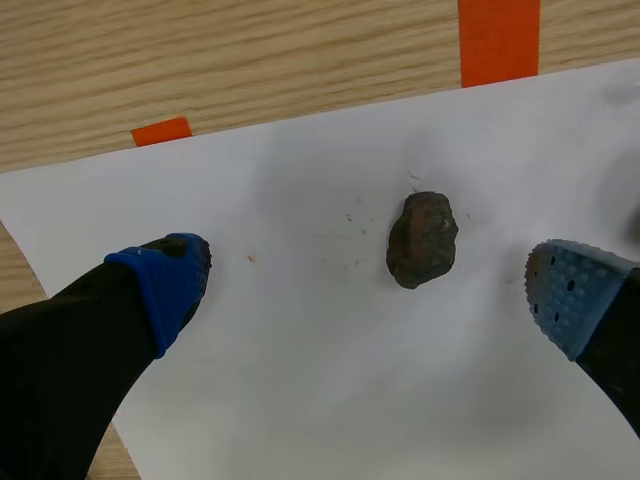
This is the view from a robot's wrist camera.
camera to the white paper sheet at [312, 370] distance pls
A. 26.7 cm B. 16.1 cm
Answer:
B.
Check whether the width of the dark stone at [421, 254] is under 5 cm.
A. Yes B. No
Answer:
A.
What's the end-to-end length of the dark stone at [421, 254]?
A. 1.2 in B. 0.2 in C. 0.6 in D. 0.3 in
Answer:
A.
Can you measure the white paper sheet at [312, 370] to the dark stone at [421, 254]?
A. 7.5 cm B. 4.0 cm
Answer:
A.
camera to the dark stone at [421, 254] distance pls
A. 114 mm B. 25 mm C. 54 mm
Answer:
A.
